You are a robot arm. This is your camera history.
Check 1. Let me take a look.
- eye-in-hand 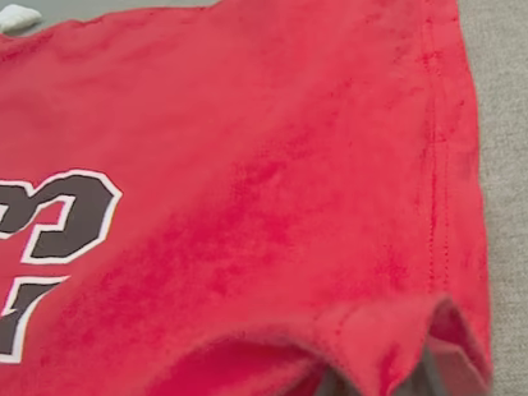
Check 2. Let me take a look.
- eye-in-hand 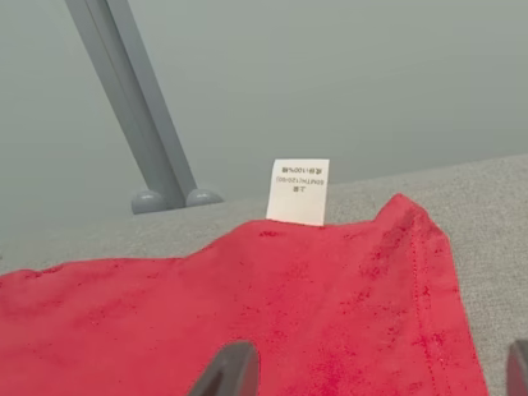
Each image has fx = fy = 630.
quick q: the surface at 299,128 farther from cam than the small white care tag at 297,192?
Yes

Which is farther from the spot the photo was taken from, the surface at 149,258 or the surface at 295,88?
The surface at 295,88

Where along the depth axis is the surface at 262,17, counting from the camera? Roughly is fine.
Around 59 centimetres

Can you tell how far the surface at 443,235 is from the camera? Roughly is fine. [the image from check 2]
Around 27 centimetres

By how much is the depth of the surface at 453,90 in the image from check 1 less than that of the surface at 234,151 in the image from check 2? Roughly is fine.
42 centimetres

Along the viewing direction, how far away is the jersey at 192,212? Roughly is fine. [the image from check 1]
Around 22 centimetres

